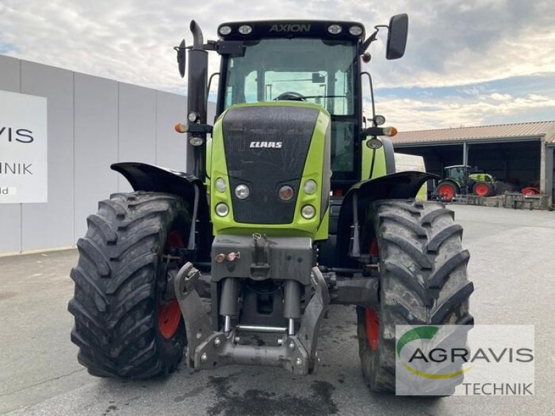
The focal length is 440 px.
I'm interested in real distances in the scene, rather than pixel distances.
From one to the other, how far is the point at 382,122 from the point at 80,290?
273 centimetres

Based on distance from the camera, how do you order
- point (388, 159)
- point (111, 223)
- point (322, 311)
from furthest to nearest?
point (388, 159), point (111, 223), point (322, 311)

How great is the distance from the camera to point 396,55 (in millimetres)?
3641

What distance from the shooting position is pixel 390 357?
2.59 m

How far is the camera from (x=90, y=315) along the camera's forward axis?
8.89ft

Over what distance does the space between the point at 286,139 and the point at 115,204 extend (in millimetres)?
1277

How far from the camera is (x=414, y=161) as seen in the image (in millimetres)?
11070

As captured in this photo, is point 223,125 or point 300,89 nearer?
point 223,125

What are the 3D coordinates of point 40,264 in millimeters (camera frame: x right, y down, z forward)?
(-4021, 960, 7426)

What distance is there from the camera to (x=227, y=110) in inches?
117

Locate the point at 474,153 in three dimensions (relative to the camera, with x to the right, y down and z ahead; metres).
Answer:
(15.74, -4.36, 35.00)

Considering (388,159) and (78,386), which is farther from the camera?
(388,159)

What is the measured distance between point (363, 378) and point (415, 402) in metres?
0.39

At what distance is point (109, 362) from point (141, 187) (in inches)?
55.2

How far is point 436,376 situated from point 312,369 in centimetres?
82

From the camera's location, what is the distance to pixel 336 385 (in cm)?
319

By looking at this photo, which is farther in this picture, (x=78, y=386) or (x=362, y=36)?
(x=362, y=36)

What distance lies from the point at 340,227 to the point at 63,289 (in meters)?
4.32

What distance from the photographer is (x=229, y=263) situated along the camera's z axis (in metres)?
2.58

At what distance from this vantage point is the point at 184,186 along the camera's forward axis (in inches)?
136

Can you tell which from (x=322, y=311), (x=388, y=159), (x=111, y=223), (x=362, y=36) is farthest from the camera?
(x=388, y=159)

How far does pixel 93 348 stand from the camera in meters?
2.78

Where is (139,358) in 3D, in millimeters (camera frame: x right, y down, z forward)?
(-897, 973, 2834)
